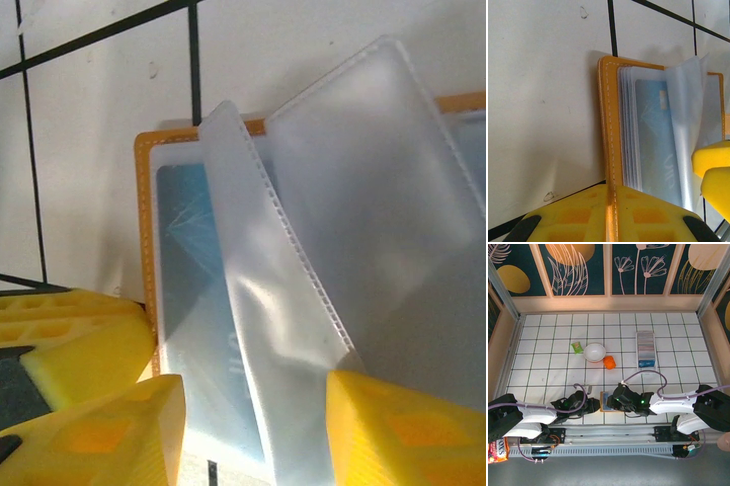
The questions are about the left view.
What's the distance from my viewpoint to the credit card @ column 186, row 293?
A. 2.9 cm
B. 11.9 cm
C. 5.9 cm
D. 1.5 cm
B
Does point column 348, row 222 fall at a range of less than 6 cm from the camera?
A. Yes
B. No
B
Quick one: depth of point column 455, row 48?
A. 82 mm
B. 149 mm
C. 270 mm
A
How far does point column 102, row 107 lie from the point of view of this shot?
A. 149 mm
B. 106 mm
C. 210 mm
A
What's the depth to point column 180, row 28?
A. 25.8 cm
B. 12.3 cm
B
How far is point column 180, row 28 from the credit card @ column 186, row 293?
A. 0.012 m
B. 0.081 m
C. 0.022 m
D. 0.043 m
B
